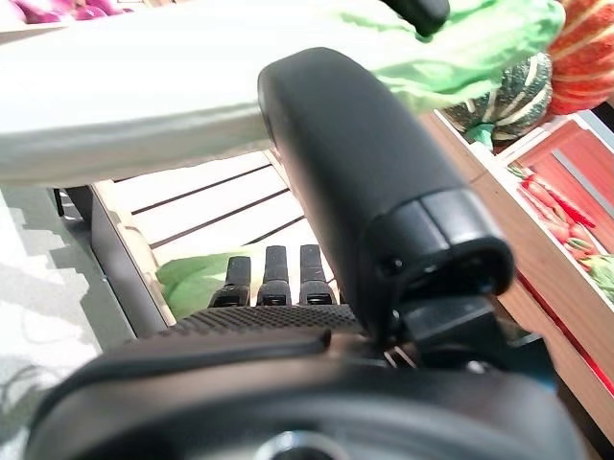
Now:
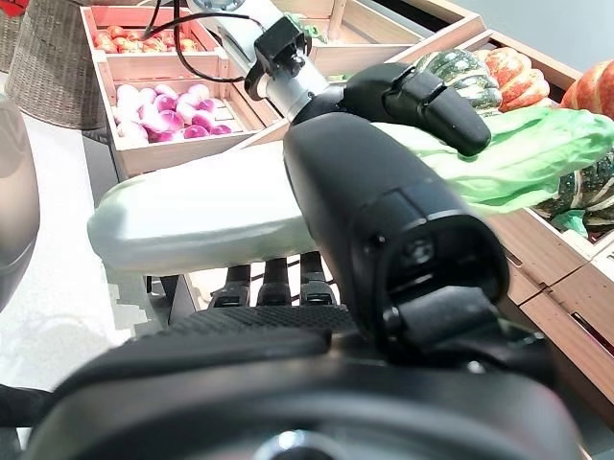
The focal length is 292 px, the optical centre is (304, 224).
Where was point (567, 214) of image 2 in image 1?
[478, 128]
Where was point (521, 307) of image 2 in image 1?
hidden
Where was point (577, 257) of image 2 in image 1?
[478, 166]
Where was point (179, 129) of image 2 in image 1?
[70, 13]
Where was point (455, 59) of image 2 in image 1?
out of view
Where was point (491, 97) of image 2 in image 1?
out of view
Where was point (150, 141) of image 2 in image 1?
[31, 27]
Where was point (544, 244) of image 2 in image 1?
[454, 155]
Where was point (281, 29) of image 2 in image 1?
out of view
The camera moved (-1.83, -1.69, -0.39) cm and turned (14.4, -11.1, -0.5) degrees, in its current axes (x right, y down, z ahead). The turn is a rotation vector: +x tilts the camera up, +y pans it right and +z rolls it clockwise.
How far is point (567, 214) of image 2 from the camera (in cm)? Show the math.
Same point in image 1: (478, 128)
Lens distortion: small
Corrected for the turn = (478, 128) rotated by (-14.4, 11.1, 0.5) degrees = (554, 199)
Disparity in y = 199 - 214 = -15 px
Pixels from centre = 199 - 224 = -25 px
Depth = (focal length * move down - pixels from centre * move ahead) / disparity = (292 * (-1.69) - (-25) * (-0.39)) / (-15) = (-493.48 - 9.75) / (-15) = -503.23 / (-15) = 33.5 cm
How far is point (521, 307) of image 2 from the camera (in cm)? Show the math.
Same point in image 1: hidden, so can't triangulate
Estimated depth: about 34.3 cm
